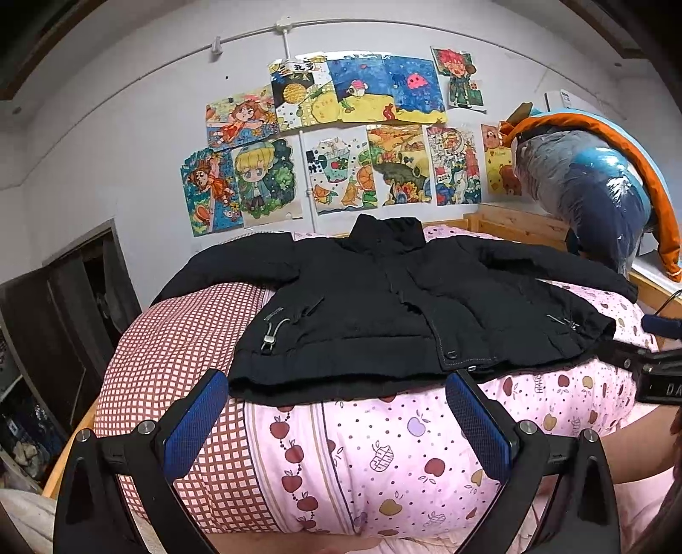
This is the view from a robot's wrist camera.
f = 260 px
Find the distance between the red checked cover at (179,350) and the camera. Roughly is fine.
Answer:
Around 12 inches.
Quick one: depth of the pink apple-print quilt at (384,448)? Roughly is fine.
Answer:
Around 7 inches.
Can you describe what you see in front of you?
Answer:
A black jacket is laid out on a bed with pink fruit-print and red checked bedding, with two gripper jaws in front of it and colourful pictures on the white wall behind.
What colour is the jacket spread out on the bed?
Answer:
Black
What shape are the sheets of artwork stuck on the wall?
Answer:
Rectangular
